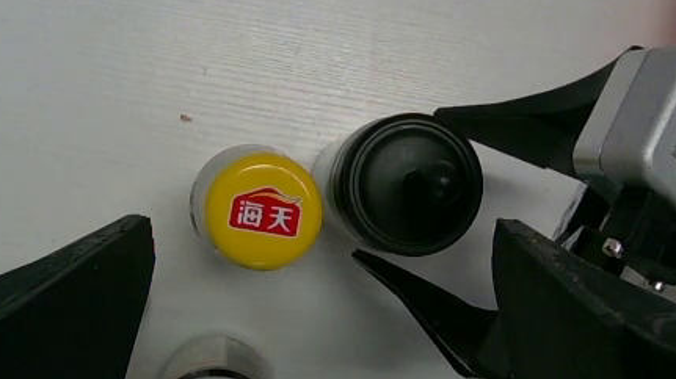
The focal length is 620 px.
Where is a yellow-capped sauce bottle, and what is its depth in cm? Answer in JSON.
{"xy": [253, 199], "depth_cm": 16.7}
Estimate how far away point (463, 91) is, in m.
0.38
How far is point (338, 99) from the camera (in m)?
0.36
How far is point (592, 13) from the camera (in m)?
0.40
